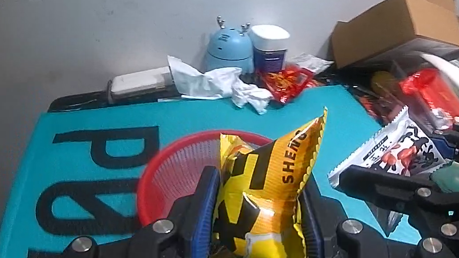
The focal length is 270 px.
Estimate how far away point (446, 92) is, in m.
0.434
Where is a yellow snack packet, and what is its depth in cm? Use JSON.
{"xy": [256, 216], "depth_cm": 8.9}
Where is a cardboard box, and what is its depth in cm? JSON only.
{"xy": [417, 19], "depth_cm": 40.7}
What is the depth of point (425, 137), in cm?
14.2
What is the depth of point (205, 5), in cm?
47.2
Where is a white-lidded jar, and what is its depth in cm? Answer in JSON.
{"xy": [269, 39], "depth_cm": 48.9}
